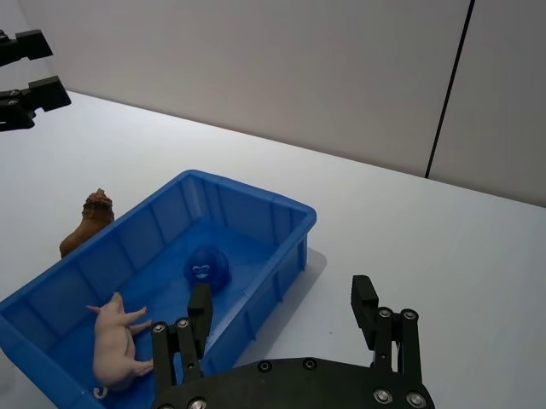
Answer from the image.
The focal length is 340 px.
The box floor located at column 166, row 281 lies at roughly 37 centimeters from the camera.
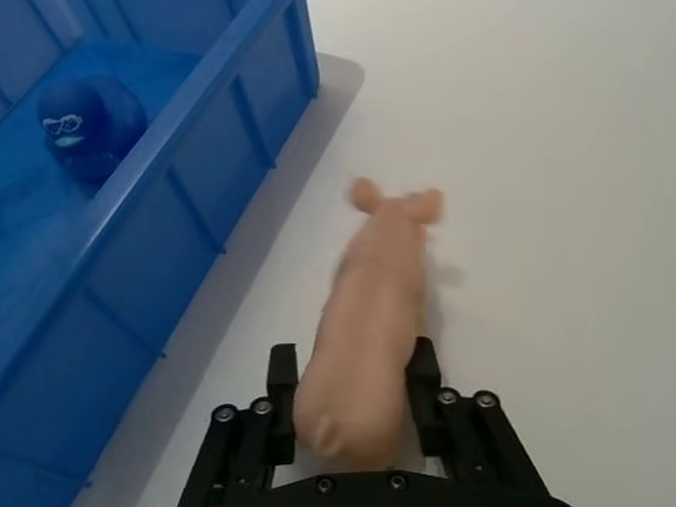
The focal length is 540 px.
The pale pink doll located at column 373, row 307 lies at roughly 16 centimeters from the camera.
